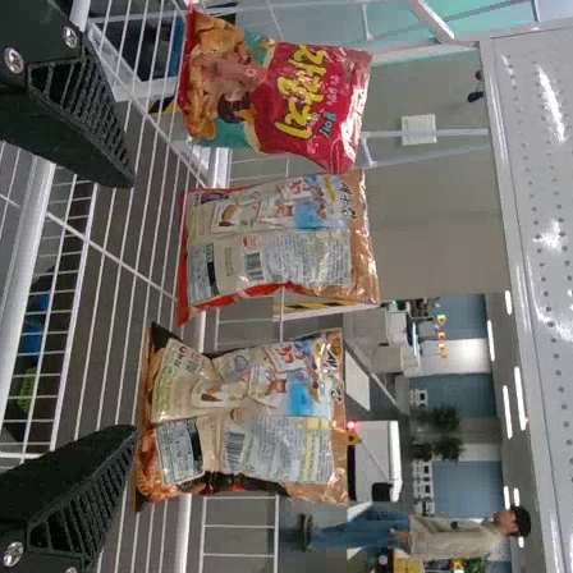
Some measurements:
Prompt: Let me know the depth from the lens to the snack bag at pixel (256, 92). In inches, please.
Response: 22

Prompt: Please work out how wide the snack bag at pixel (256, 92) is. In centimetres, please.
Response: 13

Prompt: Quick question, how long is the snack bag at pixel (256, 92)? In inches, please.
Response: 8

